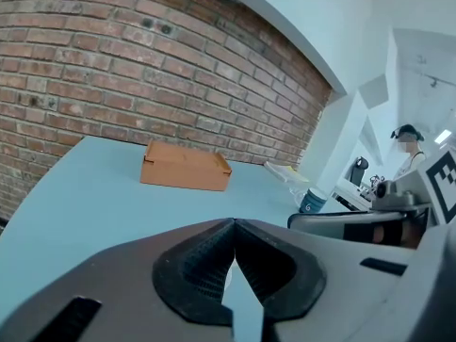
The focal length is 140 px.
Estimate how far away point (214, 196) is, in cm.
38.7
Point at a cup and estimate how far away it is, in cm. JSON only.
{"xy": [315, 198], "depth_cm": 40.7}
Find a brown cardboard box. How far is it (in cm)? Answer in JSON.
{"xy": [168, 165], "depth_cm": 32.6}
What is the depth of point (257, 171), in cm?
70.6
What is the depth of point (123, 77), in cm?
38.2
